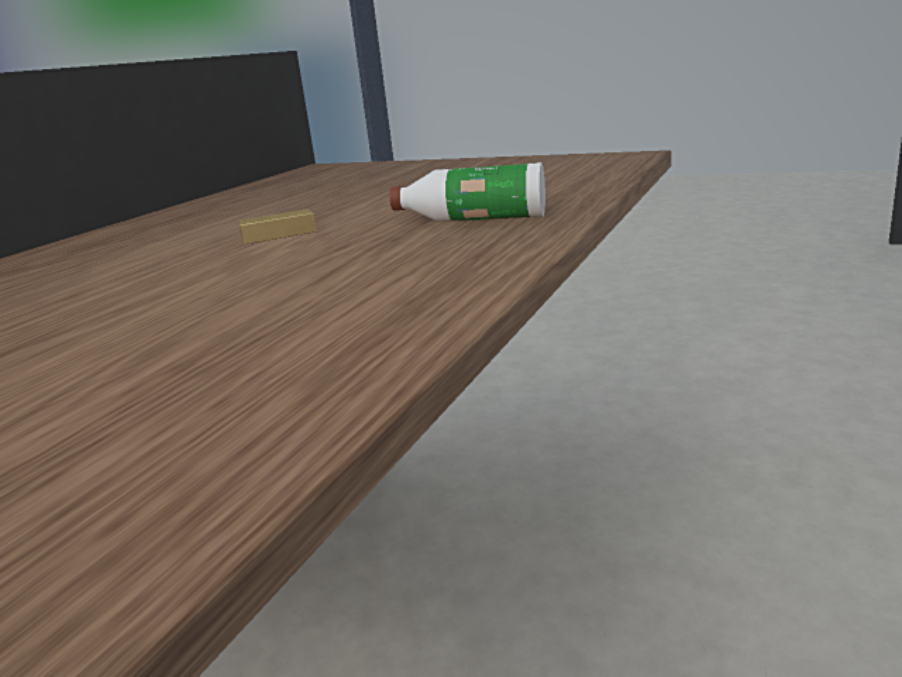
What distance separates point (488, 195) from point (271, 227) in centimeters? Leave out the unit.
27.3
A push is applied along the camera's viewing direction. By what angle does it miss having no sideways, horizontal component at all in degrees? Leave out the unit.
68
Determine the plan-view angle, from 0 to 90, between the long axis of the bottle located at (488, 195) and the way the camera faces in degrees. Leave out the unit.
75
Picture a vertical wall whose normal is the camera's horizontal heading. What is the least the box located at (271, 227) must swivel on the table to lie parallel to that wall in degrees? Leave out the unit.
20
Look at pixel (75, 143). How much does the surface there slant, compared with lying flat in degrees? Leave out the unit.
90
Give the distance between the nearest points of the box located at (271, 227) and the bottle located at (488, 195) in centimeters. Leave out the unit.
9.9
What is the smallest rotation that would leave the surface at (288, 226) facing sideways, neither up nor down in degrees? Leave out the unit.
1
